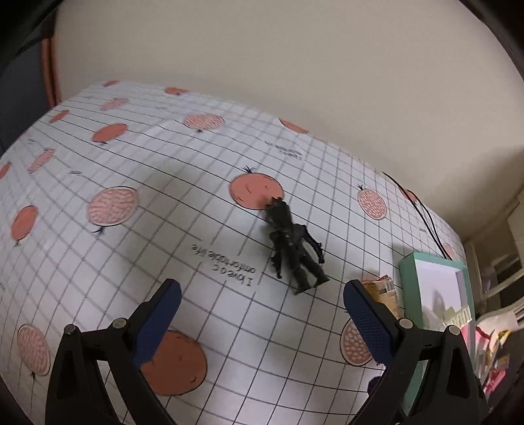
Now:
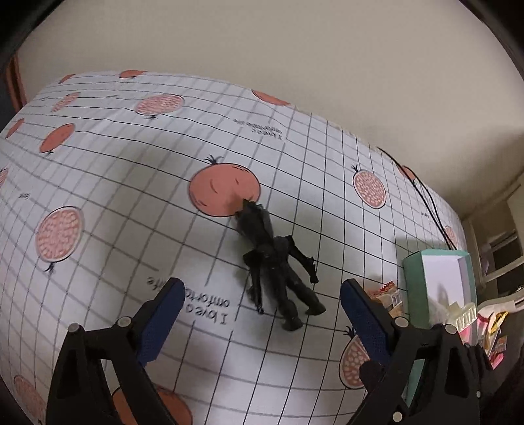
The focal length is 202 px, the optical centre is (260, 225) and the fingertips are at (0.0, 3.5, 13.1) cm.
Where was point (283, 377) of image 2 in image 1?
[293, 338]
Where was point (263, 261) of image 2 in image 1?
[284, 239]
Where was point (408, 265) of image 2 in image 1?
[403, 266]
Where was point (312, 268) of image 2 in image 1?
[321, 252]
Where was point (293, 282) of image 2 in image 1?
[306, 259]
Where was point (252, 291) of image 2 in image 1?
[274, 261]
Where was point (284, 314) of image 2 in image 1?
[297, 283]
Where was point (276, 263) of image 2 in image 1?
[293, 243]
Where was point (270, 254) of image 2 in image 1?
[289, 234]
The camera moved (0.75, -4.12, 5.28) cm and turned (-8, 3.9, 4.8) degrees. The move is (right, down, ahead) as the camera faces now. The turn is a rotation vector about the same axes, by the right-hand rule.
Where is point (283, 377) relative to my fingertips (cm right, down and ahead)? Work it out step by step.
Match in image 1: (293, 338)
Lens distortion: too large to triangulate
Estimated depth ≈ 12.5 cm
Right of the camera ≈ 1.8 cm
Down from the camera ≈ 12.1 cm
From the fingertips = (right, down, depth) − fingertips = (1.8, 12.1, 12.5) − (0.0, 3.5, 13.1) = (1.8, 8.6, -0.6) cm
Would closing now pinch that exact spot? no
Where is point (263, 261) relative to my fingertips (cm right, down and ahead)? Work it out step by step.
Match in image 1: (284, 239)
Lens distortion: small
Corrected for the turn = (284, 239) rotated by (8, -3.9, -4.8) degrees = (270, 209)
Shift in y = 209 − 261 = -52 px
Pixels from centre = 209 − 225 = -16 px
Depth = (focal length × move down − pixels from centre × move ahead) ÷ shift = (202 × (-4.12) − (-16) × 5.28) ÷ (-52) = (-832.24 − (-84.48)) ÷ (-52) = -747.76 ÷ (-52) = 14.4 cm
Right of the camera = (x − centre x) × depth ÷ focal length = (263 − 260) × 14.4 ÷ 202 = 0.2 cm
Down from the camera = (y − centre y) × depth ÷ focal length = (261 − 225) × 14.4 ÷ 202 = 2.6 cm
From the fingertips = (right, down, depth) − fingertips = (0.2, 2.6, 14.4) − (0.0, 3.5, 13.1) = (0.2, -0.9, 1.3) cm
Would closing now pinch that exact spot? no
